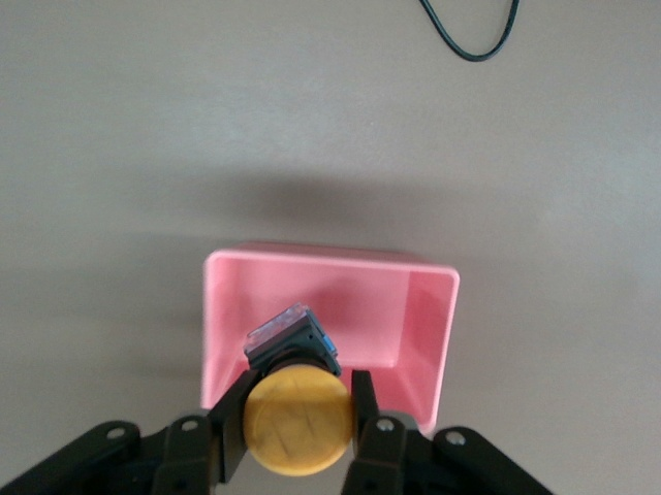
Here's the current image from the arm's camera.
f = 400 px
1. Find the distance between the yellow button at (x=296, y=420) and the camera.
134 millimeters
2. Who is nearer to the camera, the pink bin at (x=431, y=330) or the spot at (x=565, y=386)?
the pink bin at (x=431, y=330)
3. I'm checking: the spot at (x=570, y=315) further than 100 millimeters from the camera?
yes
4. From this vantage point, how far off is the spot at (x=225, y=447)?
118 millimeters
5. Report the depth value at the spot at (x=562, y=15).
275 millimeters
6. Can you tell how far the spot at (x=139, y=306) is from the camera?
287 millimeters
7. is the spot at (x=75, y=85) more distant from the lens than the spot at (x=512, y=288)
no
